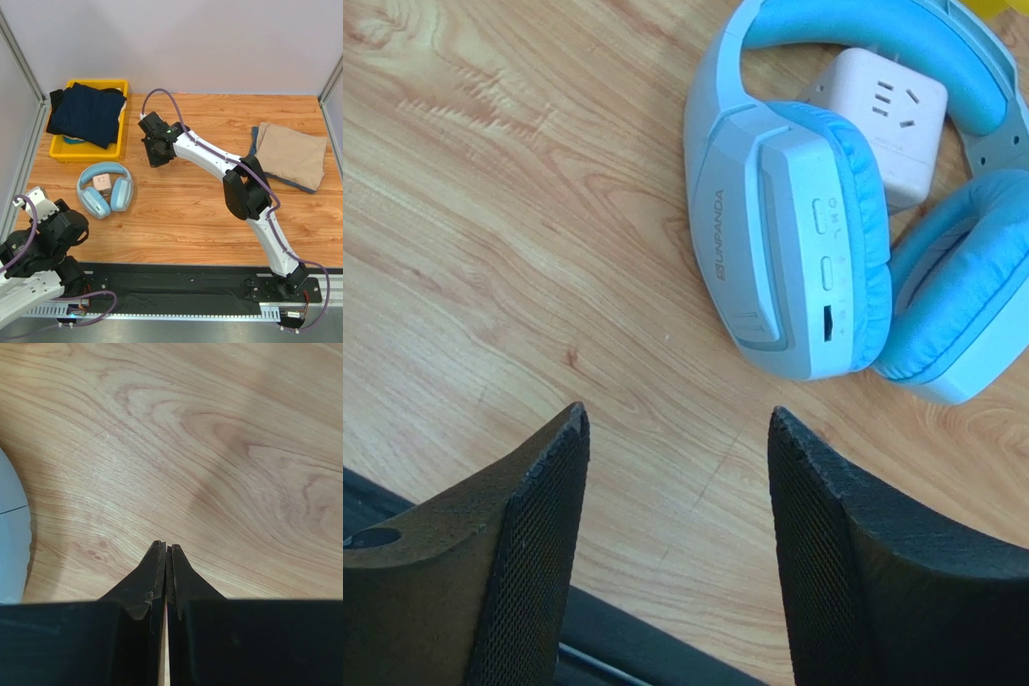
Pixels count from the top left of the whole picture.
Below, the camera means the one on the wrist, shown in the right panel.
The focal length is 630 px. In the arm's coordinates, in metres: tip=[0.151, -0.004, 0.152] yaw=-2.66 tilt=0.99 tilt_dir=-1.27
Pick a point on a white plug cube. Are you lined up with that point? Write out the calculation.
White plug cube: at (882, 111)
Spot straight below the gripper: (591, 410)
Offset right in the picture ≈ 0.116 m
Offset up in the picture ≈ 0.133 m
Picture right, in the arm's axes = (cos(yaw), sin(yaw)) = (cos(-2.66), sin(-2.66)) = (-0.886, -0.463)
Picture up, in the arm's axes = (-sin(yaw), cos(yaw)) = (0.463, -0.886)
Move = offset right · picture right + offset up · picture up = 0.116 · (-0.886, -0.463) + 0.133 · (0.463, -0.886) = (-0.041, -0.172) m
Target = tip + move = (0.151, -0.004) + (-0.041, -0.172) = (0.110, -0.176) m
Distance to move = √((-0.041)² + (-0.172)²) = 0.177 m
Lined up (within 0.02 m)? 0.177 ≥ 0.02, so no
